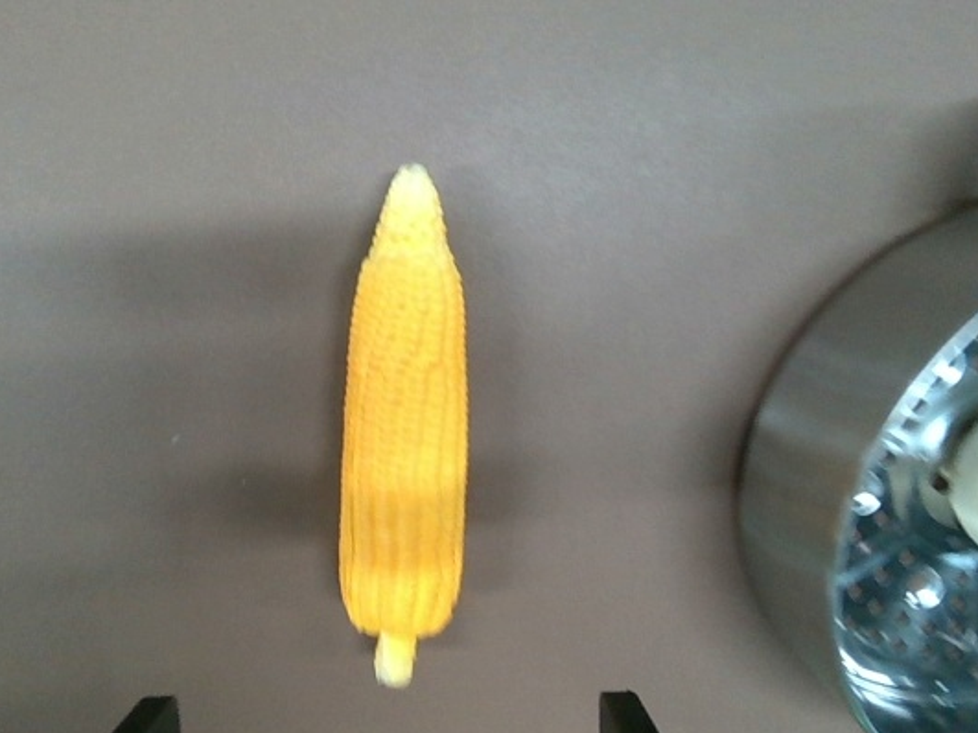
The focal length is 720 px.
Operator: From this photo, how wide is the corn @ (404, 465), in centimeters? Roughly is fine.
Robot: around 5 cm
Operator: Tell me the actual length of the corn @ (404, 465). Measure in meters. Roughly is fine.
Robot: around 0.21 m
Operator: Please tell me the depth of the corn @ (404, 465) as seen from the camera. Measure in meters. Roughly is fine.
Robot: around 0.26 m
